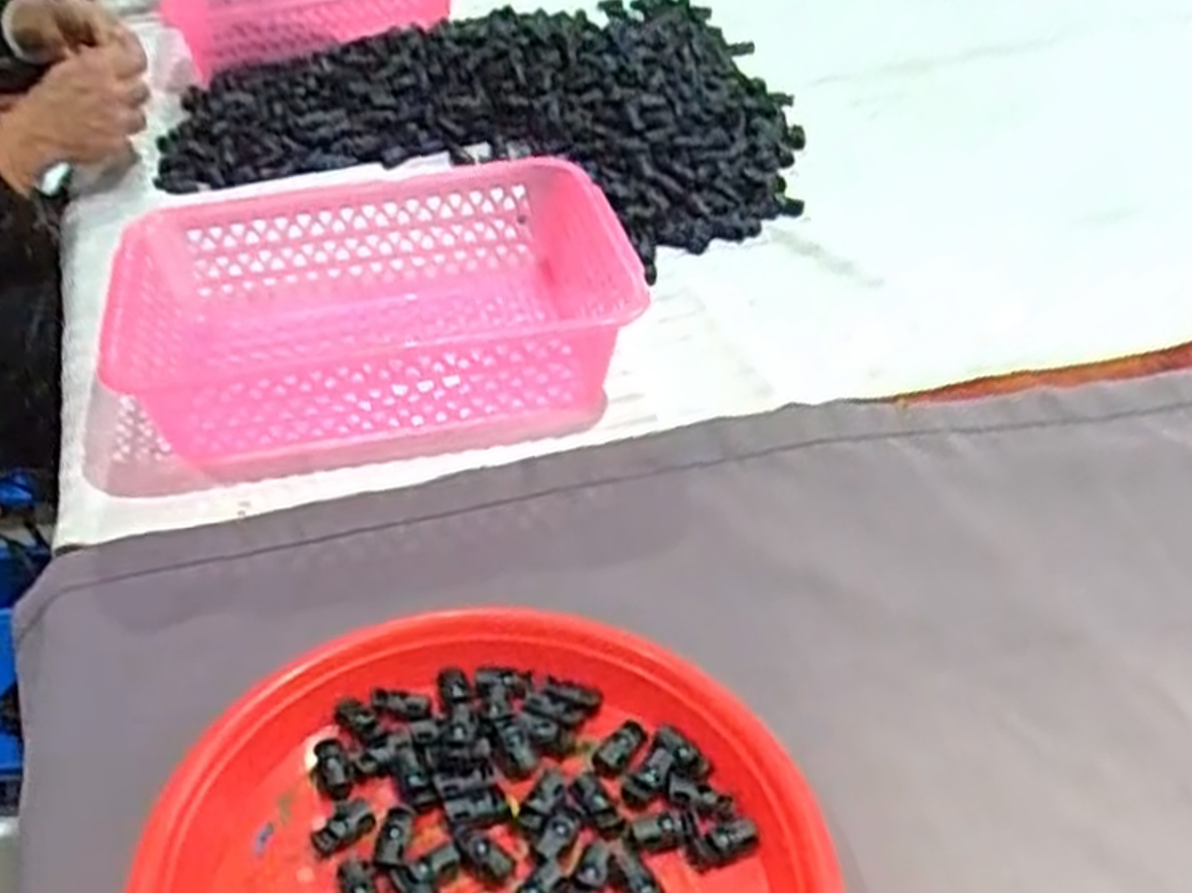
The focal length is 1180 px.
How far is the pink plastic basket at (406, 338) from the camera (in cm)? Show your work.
Edge pixels: (95, 365), (649, 289)
Physical size ≈ 35.6 cm
Size in the image = √((649 − 95)² + (365 − 289)²) = 559 px
Distance = focal length × physical size / size in the image = 1180 × 35.6 / 559 = 75.1 cm
